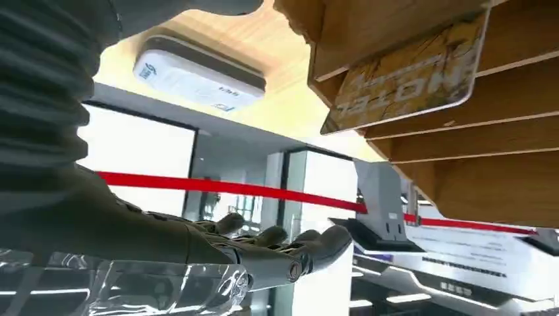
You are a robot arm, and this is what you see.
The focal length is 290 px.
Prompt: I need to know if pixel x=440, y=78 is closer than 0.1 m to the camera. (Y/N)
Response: Y

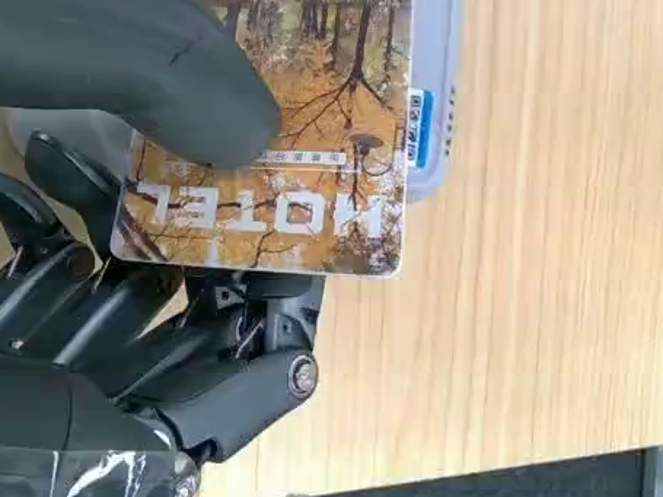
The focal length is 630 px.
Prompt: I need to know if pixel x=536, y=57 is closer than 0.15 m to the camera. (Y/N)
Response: N

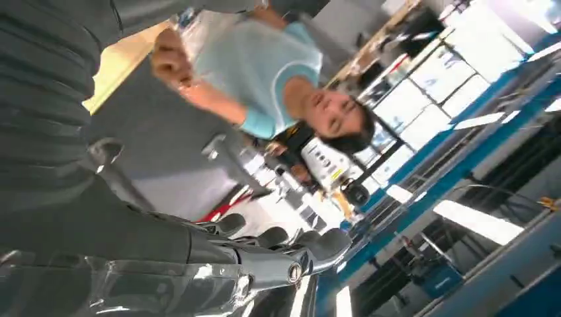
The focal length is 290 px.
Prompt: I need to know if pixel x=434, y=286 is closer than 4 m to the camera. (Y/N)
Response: Y

